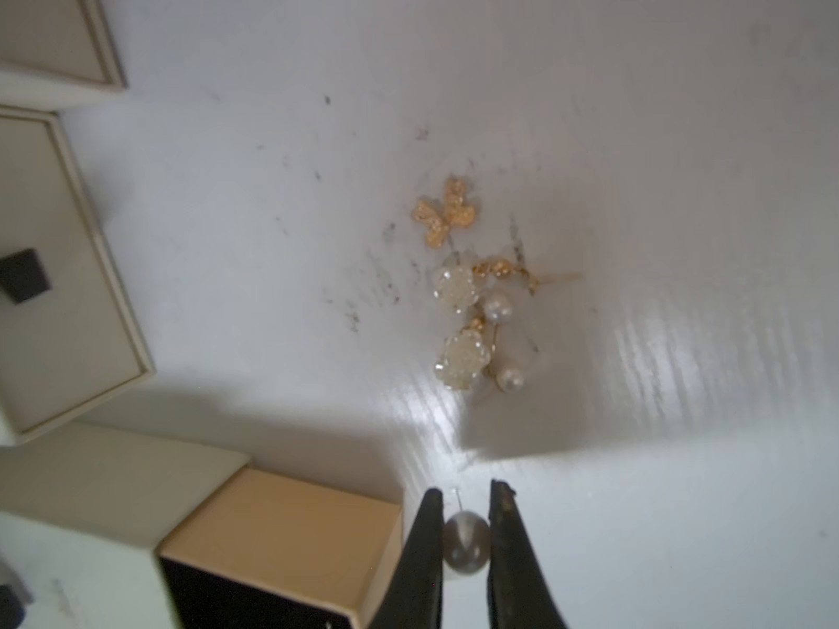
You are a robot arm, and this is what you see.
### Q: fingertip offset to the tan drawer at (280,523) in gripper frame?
0.05 m to the left, 0.01 m down and 0.00 m forward

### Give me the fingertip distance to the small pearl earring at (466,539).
roughly 0.01 m

